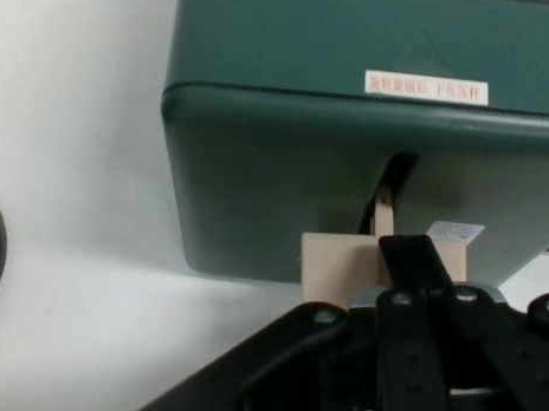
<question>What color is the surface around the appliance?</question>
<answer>White</answer>
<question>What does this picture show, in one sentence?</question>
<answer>A black gripper is positioned at a beige lever on the side of a dark green, toaster-like appliance.</answer>
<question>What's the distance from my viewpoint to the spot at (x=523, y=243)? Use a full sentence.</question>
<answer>The distance between the camera and the spot at (x=523, y=243) comes out to 0.248 m.</answer>
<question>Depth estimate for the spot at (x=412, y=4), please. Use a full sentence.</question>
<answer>The z-distance from the camera to the spot at (x=412, y=4) is 0.189 m.</answer>
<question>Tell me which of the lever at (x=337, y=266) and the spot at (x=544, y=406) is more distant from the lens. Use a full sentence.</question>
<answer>Looking at the lever at (x=337, y=266) and the spot at (x=544, y=406), the one further back is the lever at (x=337, y=266).</answer>
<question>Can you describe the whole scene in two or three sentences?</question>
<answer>A dark green, box-shaped appliance that looks like a toaster sits on a white surface. A beige lever sticks out of a dark slot in its side, and a pale label with red Chinese characters is stuck above the slot. A black gripper reaches in from the bottom right, in front of the lever, and part of a dark object shows at the left edge.</answer>
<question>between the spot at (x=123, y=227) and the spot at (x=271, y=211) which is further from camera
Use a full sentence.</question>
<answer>Checking the spot at (x=123, y=227) against the spot at (x=271, y=211), the farther from the camera turns out to be the spot at (x=123, y=227).</answer>
